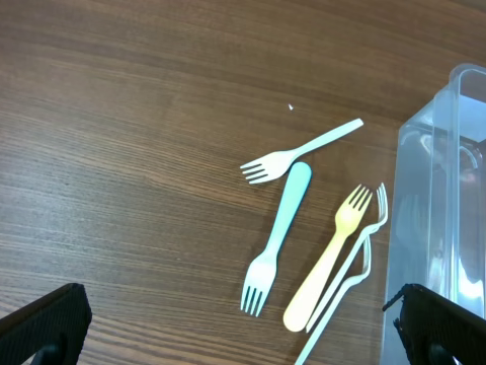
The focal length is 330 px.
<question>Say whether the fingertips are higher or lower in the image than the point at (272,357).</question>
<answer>higher</answer>
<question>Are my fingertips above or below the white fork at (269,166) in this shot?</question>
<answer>below</answer>
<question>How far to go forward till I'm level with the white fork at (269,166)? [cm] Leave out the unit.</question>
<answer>24.2</answer>
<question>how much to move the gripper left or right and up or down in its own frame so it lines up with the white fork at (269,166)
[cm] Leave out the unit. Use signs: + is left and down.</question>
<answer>-2.5, 6.2</answer>
